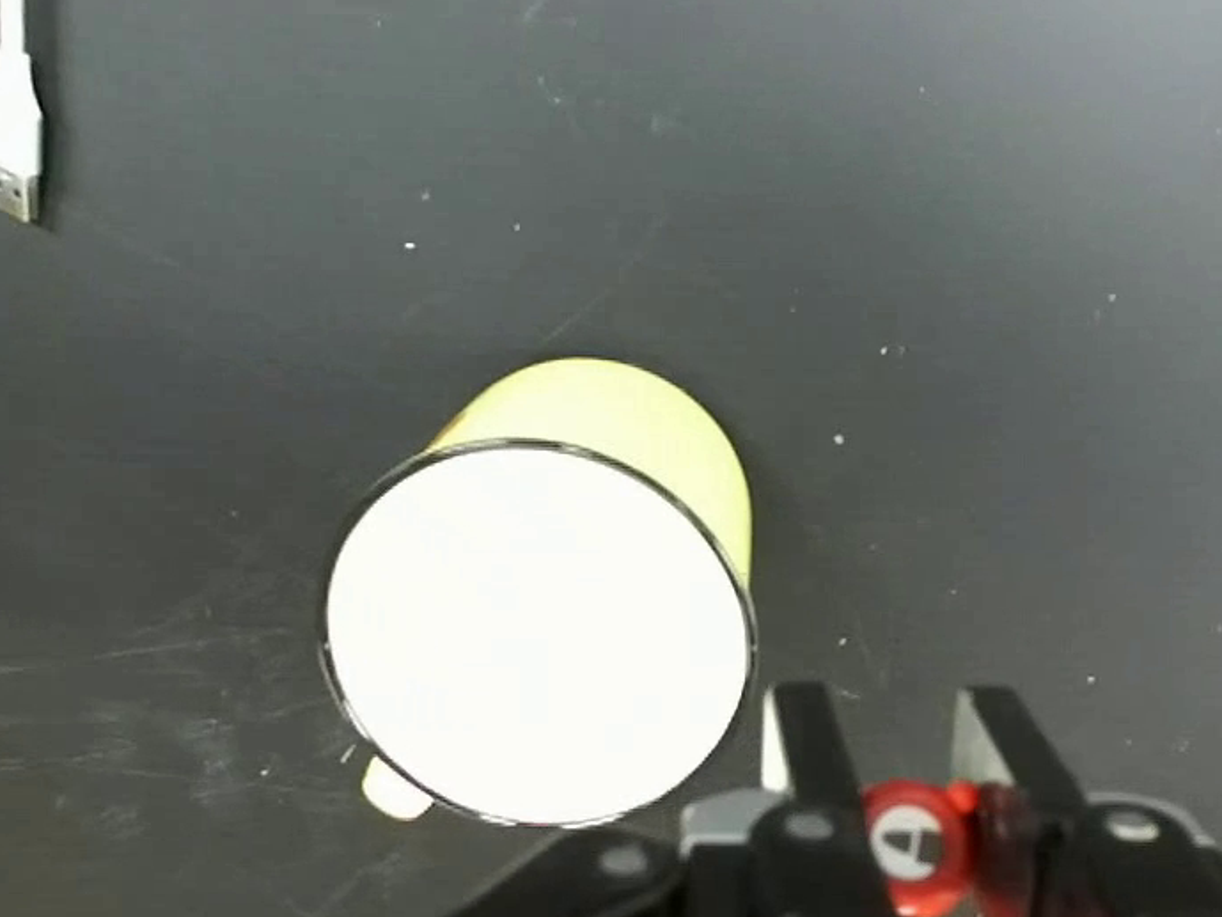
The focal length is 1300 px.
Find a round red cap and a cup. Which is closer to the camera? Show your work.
Round red cap: pixel (914, 846), depth ≈ 15.8 cm
Cup: pixel (541, 634), depth ≈ 28.4 cm
Comparison: 15.8 < 28.4
Answer: round red cap
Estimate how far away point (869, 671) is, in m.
0.38
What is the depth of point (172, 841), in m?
0.44
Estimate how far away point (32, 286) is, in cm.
35.2
